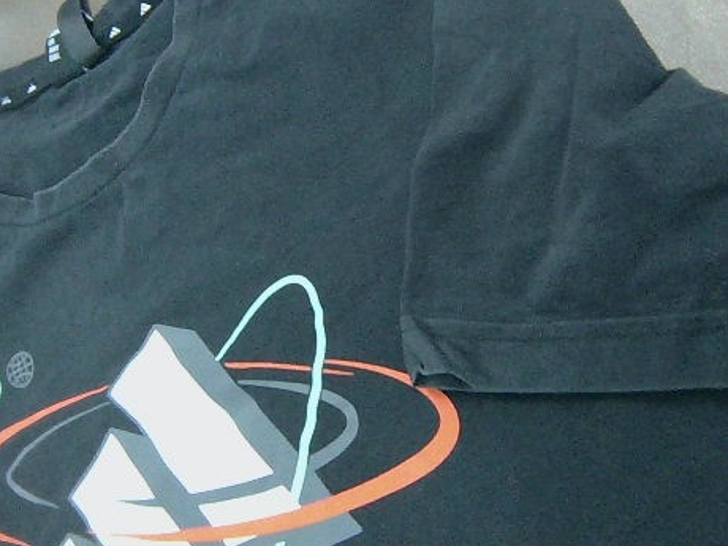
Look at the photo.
If you measured from the camera, would the surface at (667,10) or the surface at (382,0) be closer?
Answer: The surface at (667,10)
The surface at (288,37) — depth?
Answer: About 32.5cm
Measure how far the surface at (231,323) and the surface at (413,203) are from each other.
Answer: About 9.6cm
Depth to the surface at (671,41), please.
Answer: About 26.0cm
Looking at this photo, is the surface at (231,323) or the surface at (690,51) farther from where the picture was taken?
Answer: The surface at (231,323)
